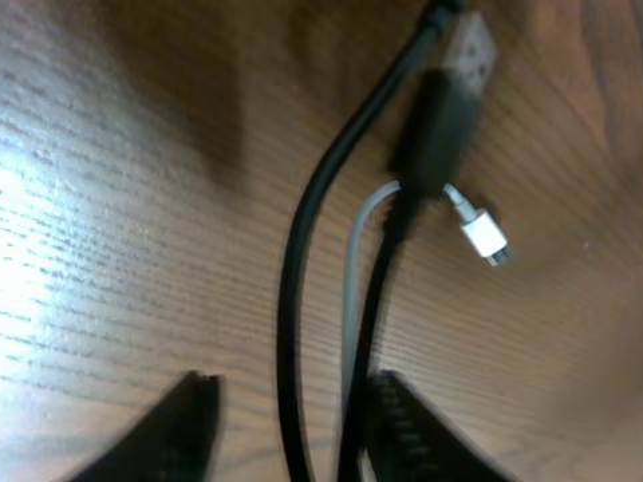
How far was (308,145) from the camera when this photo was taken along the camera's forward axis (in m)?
0.125

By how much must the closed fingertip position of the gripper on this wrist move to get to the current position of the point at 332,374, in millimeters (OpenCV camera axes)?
(12, 25, 99)

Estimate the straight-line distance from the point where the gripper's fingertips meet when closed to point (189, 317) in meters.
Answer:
0.060

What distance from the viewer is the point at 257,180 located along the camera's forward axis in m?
0.124

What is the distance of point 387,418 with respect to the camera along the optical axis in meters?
0.076

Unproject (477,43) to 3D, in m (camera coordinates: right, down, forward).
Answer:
(0.045, -0.057, 0.127)

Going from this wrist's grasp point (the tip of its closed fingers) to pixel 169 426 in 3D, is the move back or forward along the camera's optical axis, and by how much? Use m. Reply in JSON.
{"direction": "back", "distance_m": 0.029}

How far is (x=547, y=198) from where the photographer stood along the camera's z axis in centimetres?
18.4

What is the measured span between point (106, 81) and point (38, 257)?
2.00 inches

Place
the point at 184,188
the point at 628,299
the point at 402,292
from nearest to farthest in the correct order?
the point at 184,188 < the point at 402,292 < the point at 628,299

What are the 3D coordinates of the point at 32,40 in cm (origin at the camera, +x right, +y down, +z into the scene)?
(-5.9, -4.1, 8.4)

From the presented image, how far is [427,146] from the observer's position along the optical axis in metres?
0.139

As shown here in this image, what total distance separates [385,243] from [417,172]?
1.13 inches

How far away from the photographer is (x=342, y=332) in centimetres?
17.9

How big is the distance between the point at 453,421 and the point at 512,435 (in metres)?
0.091

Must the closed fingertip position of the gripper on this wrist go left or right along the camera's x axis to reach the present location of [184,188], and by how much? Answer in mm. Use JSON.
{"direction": "left", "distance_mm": 30}

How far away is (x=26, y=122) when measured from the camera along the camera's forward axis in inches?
3.60

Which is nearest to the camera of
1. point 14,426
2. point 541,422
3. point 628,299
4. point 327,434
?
point 14,426

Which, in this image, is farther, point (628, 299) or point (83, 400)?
point (628, 299)

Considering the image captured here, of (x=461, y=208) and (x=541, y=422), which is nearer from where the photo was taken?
(x=461, y=208)

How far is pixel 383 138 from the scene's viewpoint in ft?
0.439

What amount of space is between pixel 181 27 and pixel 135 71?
0.014 m

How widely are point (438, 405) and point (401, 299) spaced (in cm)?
10.6

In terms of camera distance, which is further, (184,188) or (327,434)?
(327,434)

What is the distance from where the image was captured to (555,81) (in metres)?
0.149

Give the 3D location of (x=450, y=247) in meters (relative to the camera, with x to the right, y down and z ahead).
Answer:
(0.051, 0.002, 0.176)

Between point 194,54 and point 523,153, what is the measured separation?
0.121 m
